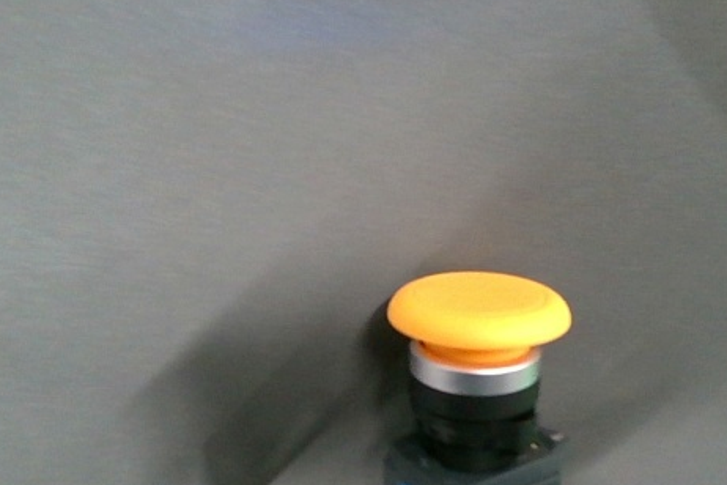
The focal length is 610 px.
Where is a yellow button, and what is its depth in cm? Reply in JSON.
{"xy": [477, 318], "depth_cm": 12.2}
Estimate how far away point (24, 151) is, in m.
0.12
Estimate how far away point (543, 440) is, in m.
0.14
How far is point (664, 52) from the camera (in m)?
0.14
